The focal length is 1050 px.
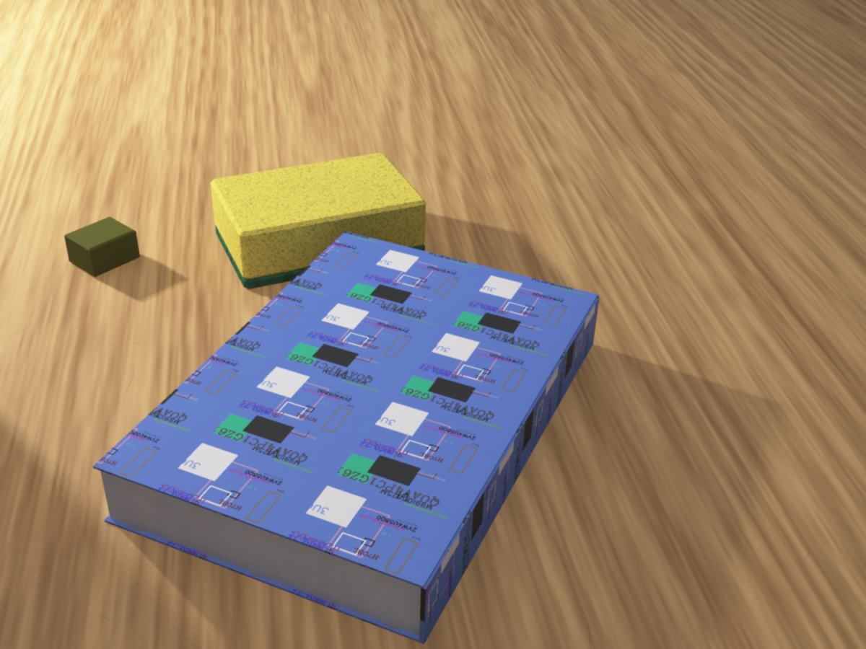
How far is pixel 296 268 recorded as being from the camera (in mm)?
590

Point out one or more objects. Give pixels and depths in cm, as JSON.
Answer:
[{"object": "book", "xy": [358, 430], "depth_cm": 44.0}]

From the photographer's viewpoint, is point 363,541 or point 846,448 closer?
point 363,541

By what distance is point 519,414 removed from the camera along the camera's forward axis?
0.452 meters

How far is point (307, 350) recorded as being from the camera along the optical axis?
19.14 inches

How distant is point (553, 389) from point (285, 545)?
15.3cm

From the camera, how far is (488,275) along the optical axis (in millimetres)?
545

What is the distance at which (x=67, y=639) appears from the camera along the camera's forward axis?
386 mm

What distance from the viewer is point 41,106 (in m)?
0.788

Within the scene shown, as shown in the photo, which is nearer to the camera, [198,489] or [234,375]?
[198,489]

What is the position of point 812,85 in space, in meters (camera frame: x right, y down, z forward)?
(0.313, -0.197, 0.863)

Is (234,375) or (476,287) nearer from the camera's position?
(234,375)

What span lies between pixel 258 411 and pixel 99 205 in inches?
10.86

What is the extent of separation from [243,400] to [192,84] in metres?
0.450

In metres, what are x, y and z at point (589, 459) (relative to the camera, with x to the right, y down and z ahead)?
(0.071, 0.061, 0.475)

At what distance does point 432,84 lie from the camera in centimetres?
84.3

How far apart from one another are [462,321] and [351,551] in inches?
6.19

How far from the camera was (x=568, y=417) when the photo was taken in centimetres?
49.9
